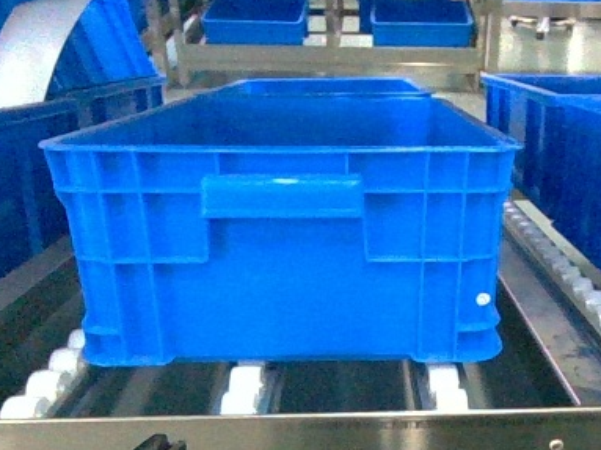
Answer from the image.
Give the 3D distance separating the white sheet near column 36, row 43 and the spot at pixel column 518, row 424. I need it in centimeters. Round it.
69

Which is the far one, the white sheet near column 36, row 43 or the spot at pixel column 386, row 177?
white sheet near column 36, row 43

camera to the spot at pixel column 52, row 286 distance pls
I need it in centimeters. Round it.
64

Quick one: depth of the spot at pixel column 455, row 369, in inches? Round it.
18

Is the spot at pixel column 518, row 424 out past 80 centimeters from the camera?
nope

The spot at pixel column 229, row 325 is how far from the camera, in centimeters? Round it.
46

